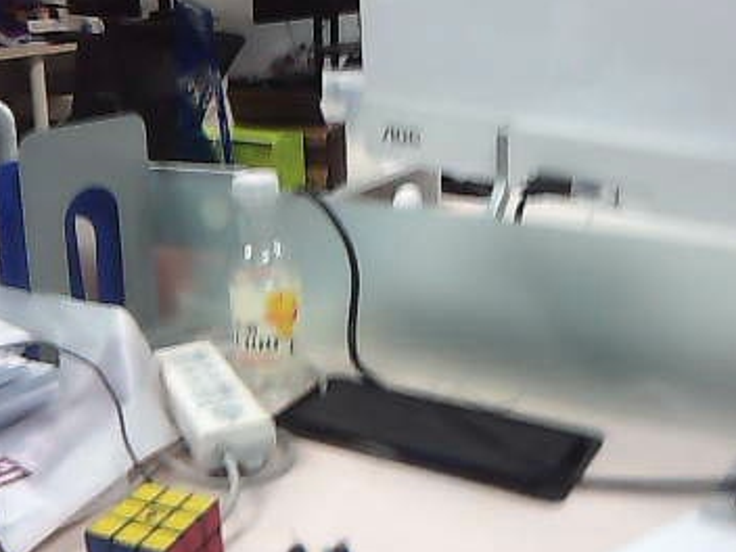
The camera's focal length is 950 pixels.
Tell me which of the point at <609, 147> and the point at <519, 502> is more distant from the lens. Answer in JSON.
Answer:
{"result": "point at <609, 147>"}
For this image, determine the depth of the point at <159, 178>. Measure in mm. Answer in JSON.
Answer:
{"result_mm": 993}
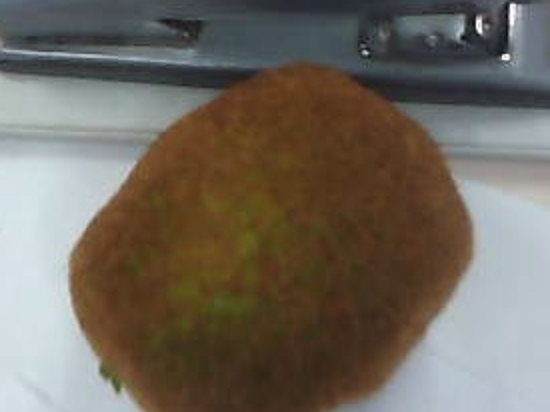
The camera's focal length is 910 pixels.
Tell me which of the point at <395, 181> and the point at <489, 305> is more distant from the lens. Answer in JSON.
Answer:
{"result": "point at <489, 305>"}
For this image, determine the depth of the point at <317, 393>. Measure in mm. Answer in JSON.
Answer:
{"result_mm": 145}
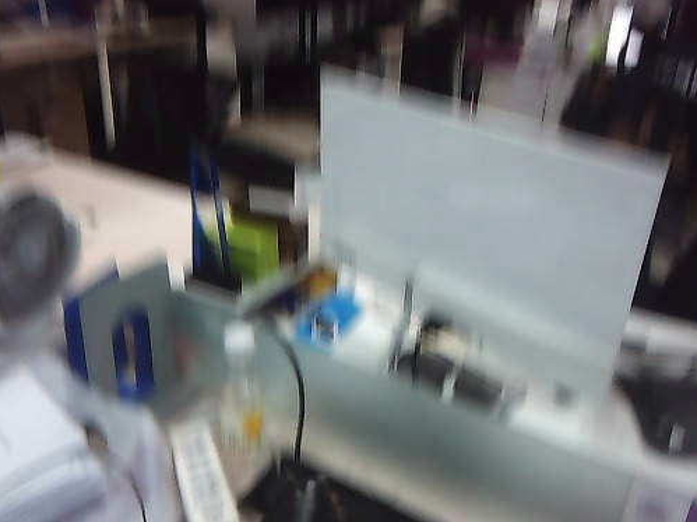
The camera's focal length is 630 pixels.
Tell me which of the point at <482, 511> and the point at <130, 180> is more distant from the lens. Answer in JSON.
Answer:
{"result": "point at <130, 180>"}
For this image, determine the depth of the point at <289, 32>. Measure in mm. Answer in JSON.
Answer:
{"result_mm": 4909}
